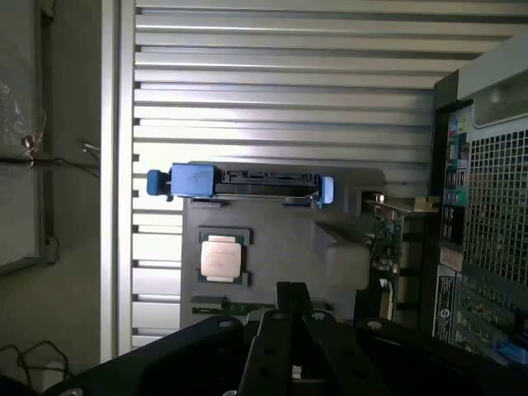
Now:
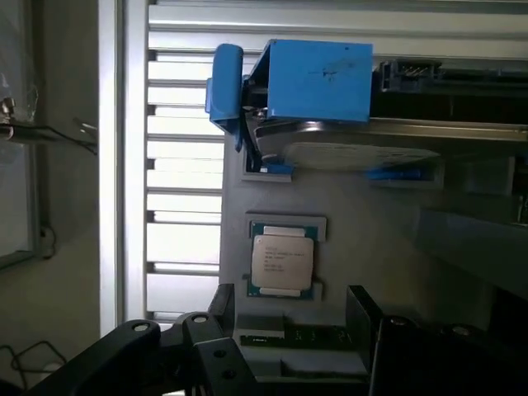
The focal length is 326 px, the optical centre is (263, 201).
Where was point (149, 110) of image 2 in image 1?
[135, 157]
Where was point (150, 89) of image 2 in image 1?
[135, 144]
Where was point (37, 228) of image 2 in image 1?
[43, 238]
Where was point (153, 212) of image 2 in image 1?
[137, 226]
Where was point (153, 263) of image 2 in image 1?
[137, 261]
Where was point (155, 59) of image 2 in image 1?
[139, 124]
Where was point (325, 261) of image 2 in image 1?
[251, 259]
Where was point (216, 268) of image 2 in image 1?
[179, 264]
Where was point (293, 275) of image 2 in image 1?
[228, 268]
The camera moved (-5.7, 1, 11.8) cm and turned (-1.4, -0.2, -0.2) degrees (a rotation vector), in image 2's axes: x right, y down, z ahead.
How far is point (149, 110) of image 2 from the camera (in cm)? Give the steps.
Match in image 1: (135, 157)
Lens distortion: small
Without the rotation = (135, 157) rotated by (1.4, 0.2, 0.2) degrees = (136, 148)
Disparity in y = 148 - 110 = 38 px
Pixels from centre = 148 - 201 = -53 px
Depth = (focal length × move down - pixels from centre × move ahead) / disparity = (326 × 1 - (-53) × 11.8) / 38 = (326 - (-625.4)) / 38 = 951.4 / 38 = 25.0 cm
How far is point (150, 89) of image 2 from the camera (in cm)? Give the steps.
Match in image 1: (135, 144)
Lens distortion: small
Without the rotation = (135, 144) rotated by (1.4, 0.2, 0.2) degrees = (136, 135)
Disparity in y = 135 - 89 = 46 px
Pixels from centre = 135 - 201 = -66 px
Depth = (focal length × move down - pixels from centre × move ahead) / disparity = (326 × 1 - (-66) × 11.8) / 46 = (326 - (-778.8)) / 46 = 1104.8 / 46 = 24.0 cm
